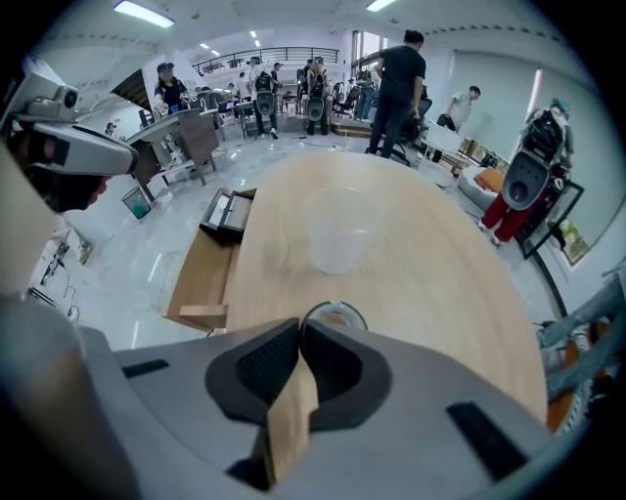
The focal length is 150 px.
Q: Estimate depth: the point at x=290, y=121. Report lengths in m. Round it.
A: roughly 2.7 m
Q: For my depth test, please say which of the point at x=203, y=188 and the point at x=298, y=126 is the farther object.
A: the point at x=298, y=126
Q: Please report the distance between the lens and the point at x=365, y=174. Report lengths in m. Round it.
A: roughly 0.3 m
